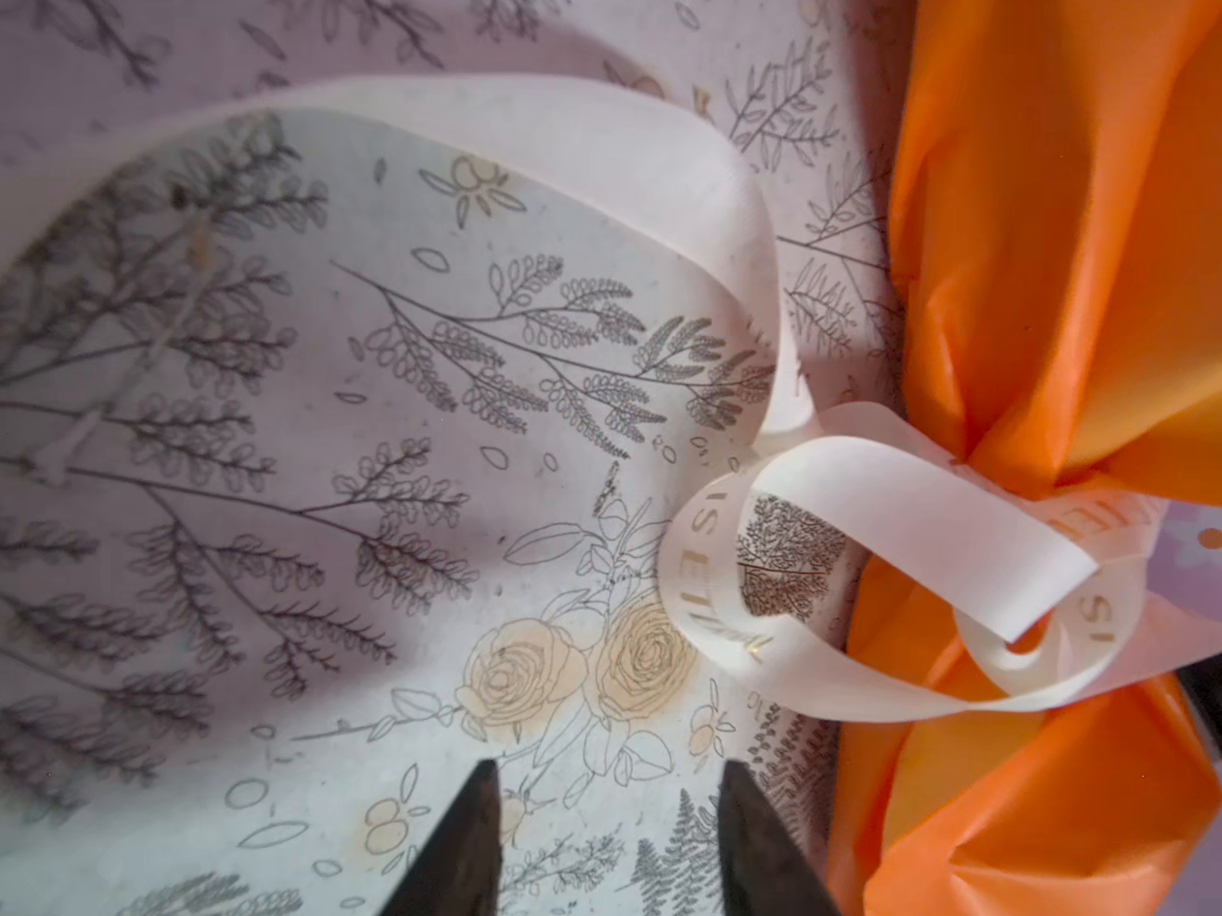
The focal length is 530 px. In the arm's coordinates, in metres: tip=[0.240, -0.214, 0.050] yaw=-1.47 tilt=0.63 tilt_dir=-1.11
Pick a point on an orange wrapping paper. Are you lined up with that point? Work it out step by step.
Orange wrapping paper: at (1149, 186)
Spot straight below the gripper: (507, 673)
Offset right in the image ≈ 0.119 m
Offset up in the image ≈ 0.101 m
Image right, in the arm's axes = (cos(yaw), sin(yaw)) = (cos(-1.47), sin(-1.47)) = (0.101, -0.995)
Image up, in the arm's axes = (-sin(yaw), cos(yaw)) = (0.995, 0.101)
Move = offset right × image right + offset up × image up = 0.119 × (0.101, -0.995) + 0.101 × (0.995, 0.101) = (0.113, -0.108) m
Goal = tip + move = (0.240, -0.214) + (0.113, -0.108) = (0.353, -0.322) m
Length of the move = √(0.113² + (-0.108)²) = 0.156 m
Lined up (within 0.02 m)? 0.156 ≥ 0.02, so no
